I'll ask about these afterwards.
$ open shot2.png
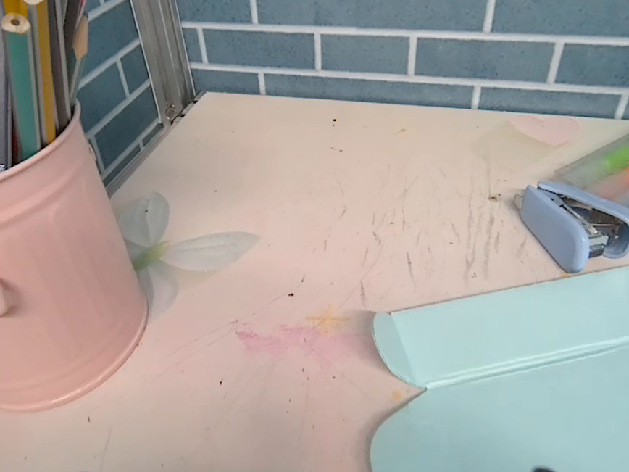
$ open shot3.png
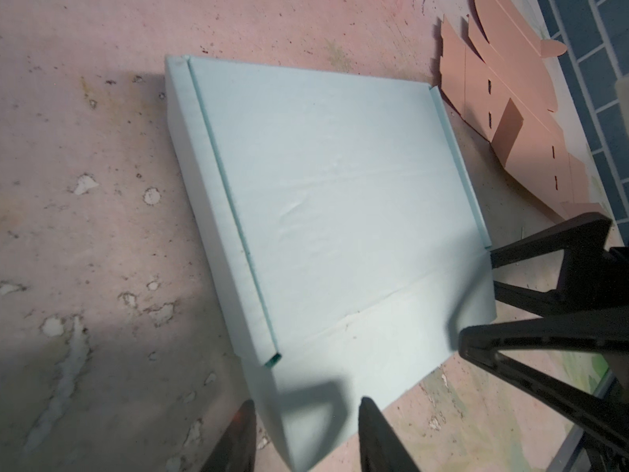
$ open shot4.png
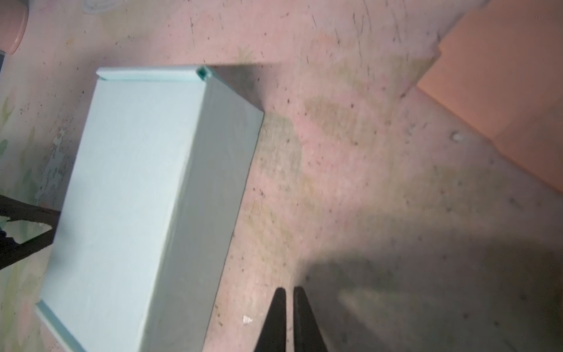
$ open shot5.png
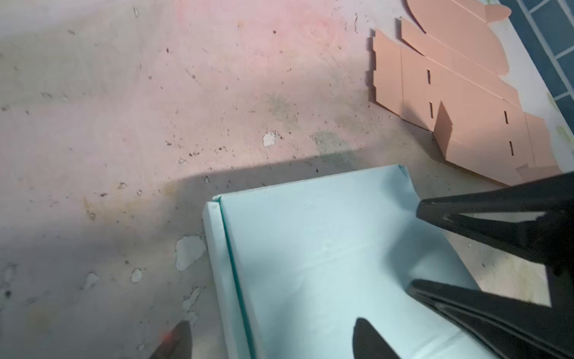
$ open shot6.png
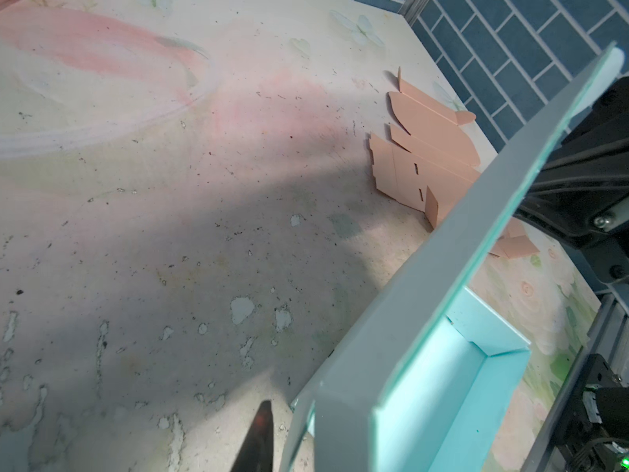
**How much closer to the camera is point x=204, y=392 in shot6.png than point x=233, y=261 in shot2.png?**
14.2 cm

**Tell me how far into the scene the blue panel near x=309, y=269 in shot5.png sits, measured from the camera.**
13.4 cm

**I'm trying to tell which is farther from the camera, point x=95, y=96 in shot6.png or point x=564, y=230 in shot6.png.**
Point x=95, y=96 in shot6.png

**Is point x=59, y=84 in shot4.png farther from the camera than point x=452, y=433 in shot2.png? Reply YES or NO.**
YES

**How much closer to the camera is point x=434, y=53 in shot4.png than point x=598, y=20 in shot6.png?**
43.1 cm

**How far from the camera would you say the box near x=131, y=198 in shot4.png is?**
10.7 cm

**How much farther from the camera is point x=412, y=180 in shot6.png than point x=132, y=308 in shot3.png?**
29.8 cm

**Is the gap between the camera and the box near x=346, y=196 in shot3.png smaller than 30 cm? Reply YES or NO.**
YES

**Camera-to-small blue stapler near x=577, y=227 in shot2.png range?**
27.3 cm

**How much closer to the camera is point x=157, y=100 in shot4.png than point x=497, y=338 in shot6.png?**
14.3 cm

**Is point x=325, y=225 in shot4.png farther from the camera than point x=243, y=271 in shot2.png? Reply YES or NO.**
NO

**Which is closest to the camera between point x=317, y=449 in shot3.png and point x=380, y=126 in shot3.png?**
Point x=317, y=449 in shot3.png

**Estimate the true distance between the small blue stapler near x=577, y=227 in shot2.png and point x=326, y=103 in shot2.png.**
25.8 cm

